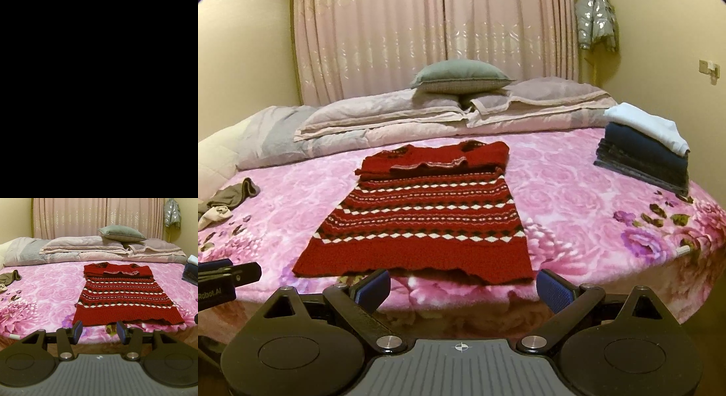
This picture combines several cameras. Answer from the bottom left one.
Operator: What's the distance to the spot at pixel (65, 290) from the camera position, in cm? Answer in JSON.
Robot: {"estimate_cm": 51.9}
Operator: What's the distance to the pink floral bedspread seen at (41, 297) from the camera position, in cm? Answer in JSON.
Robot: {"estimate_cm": 46.9}
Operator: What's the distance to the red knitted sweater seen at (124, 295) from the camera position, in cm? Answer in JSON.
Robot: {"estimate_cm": 46.9}
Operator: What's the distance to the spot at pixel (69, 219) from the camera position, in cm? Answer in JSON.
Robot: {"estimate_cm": 161.1}
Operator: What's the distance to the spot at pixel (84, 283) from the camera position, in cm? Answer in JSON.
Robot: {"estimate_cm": 59.0}
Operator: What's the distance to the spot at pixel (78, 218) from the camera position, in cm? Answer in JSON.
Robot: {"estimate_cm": 163.4}
